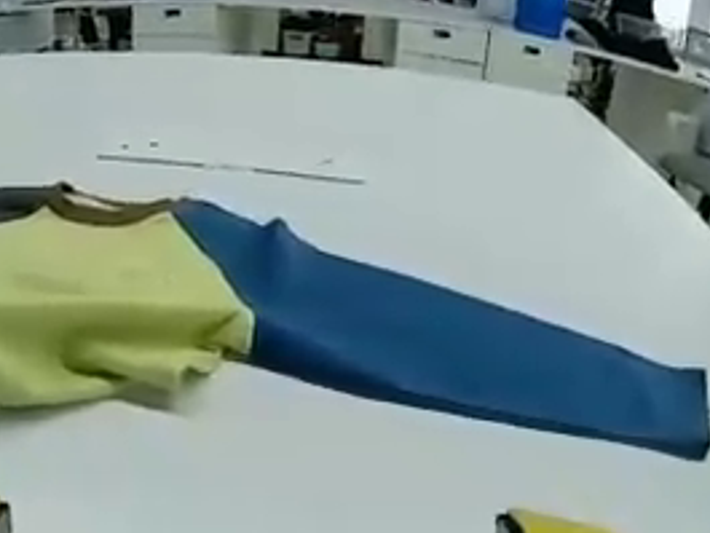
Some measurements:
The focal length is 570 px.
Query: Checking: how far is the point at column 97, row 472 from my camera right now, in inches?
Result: Approximately 9in.
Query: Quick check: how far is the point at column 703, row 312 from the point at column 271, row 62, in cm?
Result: approx 88cm
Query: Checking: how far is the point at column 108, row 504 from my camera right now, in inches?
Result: Depth: 9in.
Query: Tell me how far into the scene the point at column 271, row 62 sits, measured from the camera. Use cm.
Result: 104cm or so.
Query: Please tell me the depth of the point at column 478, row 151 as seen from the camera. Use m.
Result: 0.70m from the camera.
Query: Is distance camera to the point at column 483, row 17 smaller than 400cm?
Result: yes
